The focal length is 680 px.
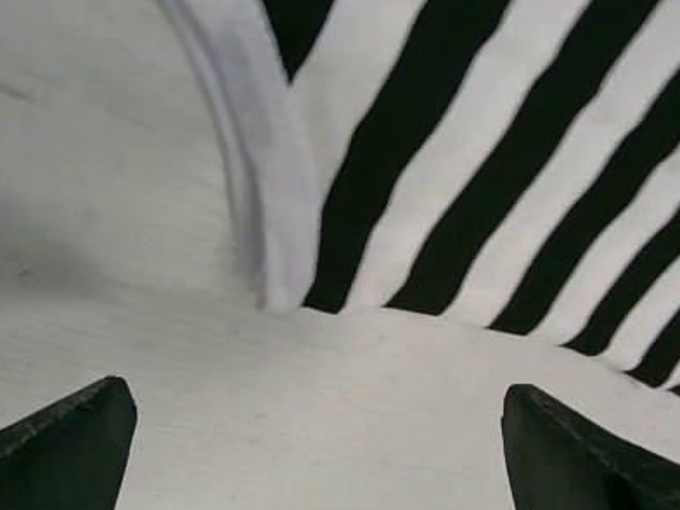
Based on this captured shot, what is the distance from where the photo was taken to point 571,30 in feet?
0.563

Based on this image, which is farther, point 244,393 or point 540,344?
point 540,344

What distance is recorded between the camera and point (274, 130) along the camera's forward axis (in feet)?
0.524

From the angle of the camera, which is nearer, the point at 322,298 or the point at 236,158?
the point at 236,158

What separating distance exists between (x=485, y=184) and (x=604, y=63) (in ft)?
0.139

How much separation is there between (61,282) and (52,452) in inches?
2.49

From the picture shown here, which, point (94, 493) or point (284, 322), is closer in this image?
point (94, 493)

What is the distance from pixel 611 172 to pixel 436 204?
5.6cm

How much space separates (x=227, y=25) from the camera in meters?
0.144

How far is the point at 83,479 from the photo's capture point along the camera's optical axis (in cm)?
12.1

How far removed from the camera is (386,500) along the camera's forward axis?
258 millimetres

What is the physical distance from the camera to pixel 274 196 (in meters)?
0.169

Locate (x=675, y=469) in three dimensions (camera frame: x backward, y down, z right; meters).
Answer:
(-0.092, 0.030, 0.047)

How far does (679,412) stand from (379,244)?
19.0cm

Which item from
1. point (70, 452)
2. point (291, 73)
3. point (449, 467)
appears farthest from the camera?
point (449, 467)

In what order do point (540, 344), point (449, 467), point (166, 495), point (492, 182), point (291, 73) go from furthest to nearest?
point (449, 467) > point (540, 344) > point (166, 495) > point (492, 182) > point (291, 73)

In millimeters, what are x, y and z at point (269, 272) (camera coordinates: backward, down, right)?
(-181, 5, -19)

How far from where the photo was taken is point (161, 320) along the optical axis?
0.584ft

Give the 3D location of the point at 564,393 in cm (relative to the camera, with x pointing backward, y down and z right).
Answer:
(-25.8, 5.3, 8.7)

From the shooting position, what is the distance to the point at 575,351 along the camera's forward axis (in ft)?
0.800

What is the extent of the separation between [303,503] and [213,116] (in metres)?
0.151

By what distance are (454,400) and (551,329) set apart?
41 mm

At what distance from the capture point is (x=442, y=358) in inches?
8.76
